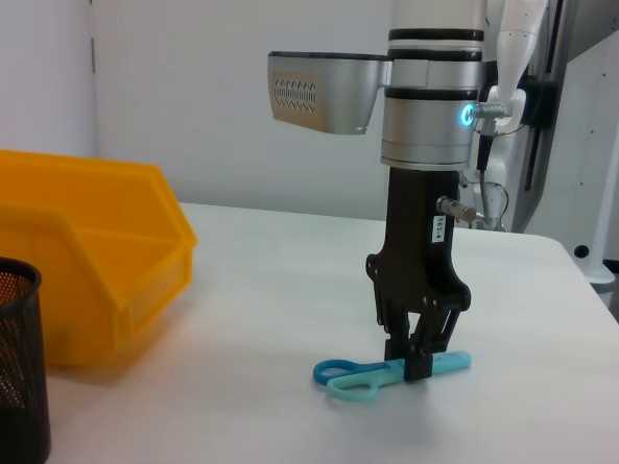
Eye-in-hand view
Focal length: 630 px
Please tell me whether the surface at (x=606, y=48) or the yellow bin near (x=82, y=264) is farther from the camera. -> The surface at (x=606, y=48).
Please tell me whether the surface at (x=77, y=151) or the surface at (x=64, y=300) is farther from the camera. -> The surface at (x=77, y=151).
Please tell me whether the surface at (x=512, y=78) or the blue scissors near (x=384, y=374) is farther from the camera. -> The surface at (x=512, y=78).
